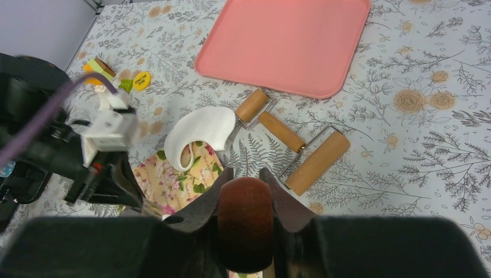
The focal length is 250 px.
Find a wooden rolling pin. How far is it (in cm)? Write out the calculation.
Pixel: (334, 146)
Edges: (291, 189), (344, 137)
Size in pixels = √((344 − 291)² + (189 − 137)²) = 74 px
True size ≈ 10.5 cm
Depth = focal length × true size ÷ size in pixels = 250 × 10.5 ÷ 74 = 35.5 cm
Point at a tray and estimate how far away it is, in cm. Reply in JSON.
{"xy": [280, 44], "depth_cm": 47.8}
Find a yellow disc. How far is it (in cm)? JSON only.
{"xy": [142, 79], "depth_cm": 58.3}
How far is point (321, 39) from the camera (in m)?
0.45
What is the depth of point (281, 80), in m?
0.45
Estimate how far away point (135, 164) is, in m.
0.51
